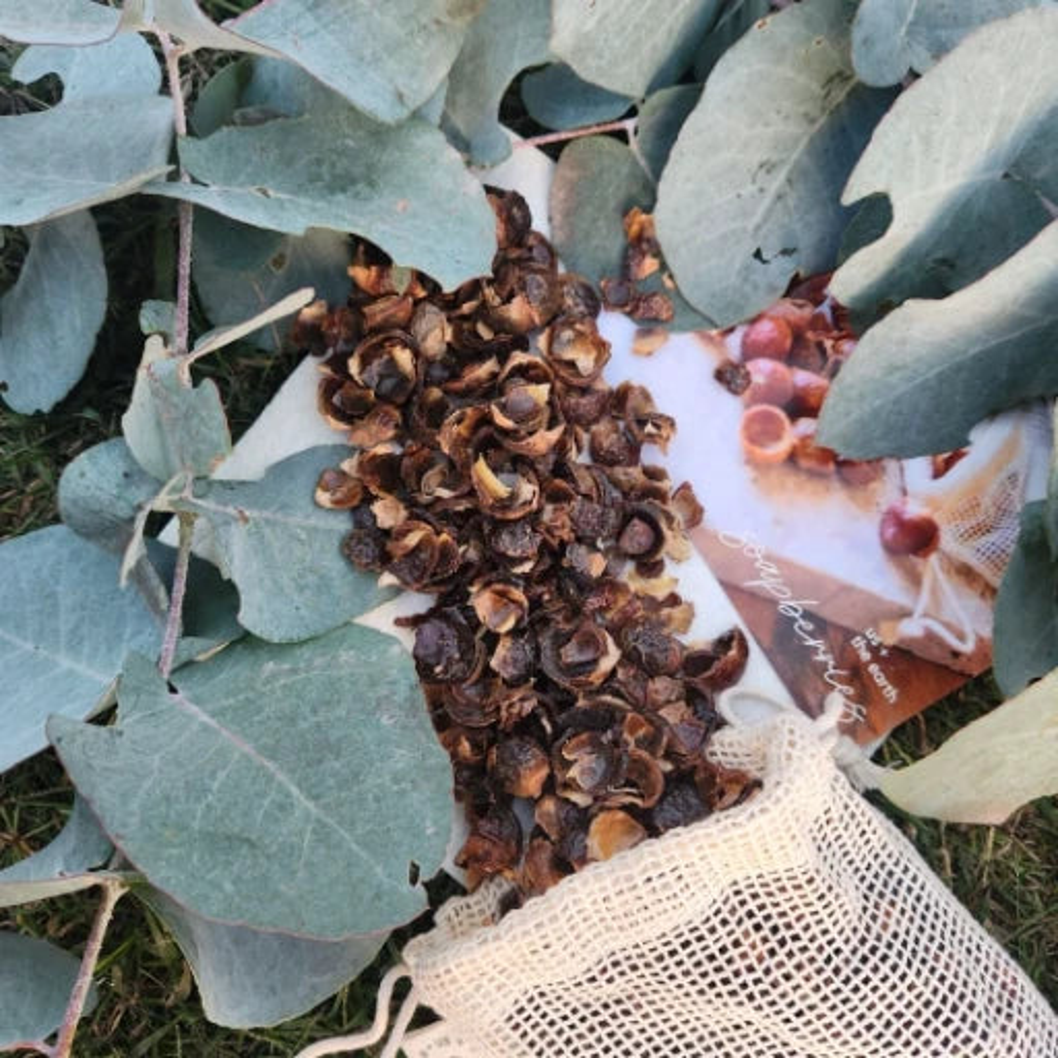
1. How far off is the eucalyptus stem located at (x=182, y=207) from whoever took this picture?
73.3cm
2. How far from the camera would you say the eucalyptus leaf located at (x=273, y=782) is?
67.2cm
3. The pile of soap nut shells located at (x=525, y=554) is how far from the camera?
73.2cm
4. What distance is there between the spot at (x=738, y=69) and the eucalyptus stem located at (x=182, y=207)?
18.6cm
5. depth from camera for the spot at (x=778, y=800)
70.3cm
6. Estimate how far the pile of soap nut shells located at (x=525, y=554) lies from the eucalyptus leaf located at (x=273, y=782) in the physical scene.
11.8cm
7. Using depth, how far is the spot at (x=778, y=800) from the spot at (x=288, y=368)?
23.4cm
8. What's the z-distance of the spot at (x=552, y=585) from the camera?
74.5cm
